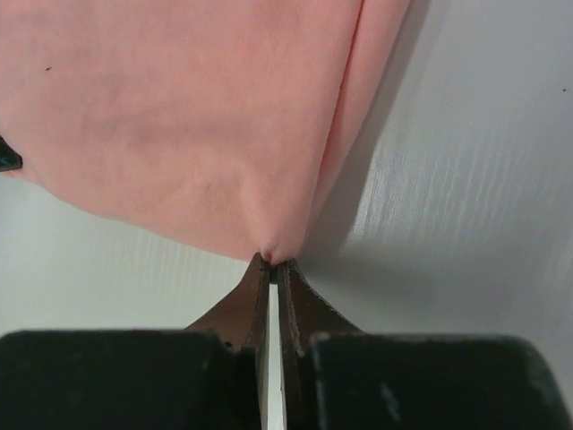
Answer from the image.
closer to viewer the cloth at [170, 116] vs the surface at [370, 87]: The surface at [370, 87].
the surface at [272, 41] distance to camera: 133 millimetres.
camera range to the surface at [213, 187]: 150 millimetres.
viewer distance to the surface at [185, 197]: 158 millimetres.
